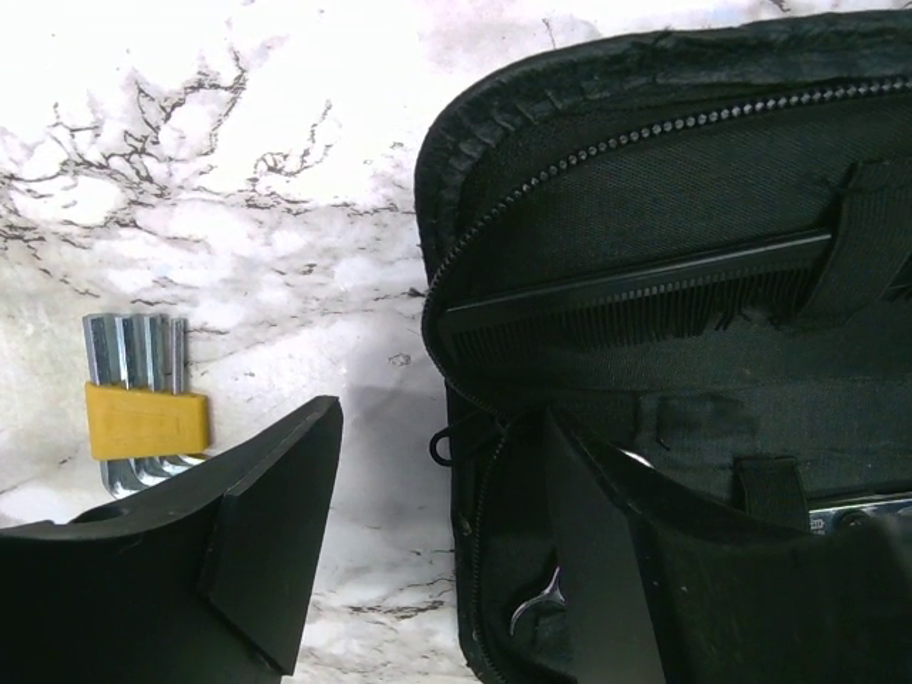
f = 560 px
Along the camera's viewing axis, the yellow holder is 6 inches out.
The camera's distance to the slim straight black comb comes out to 5 inches.
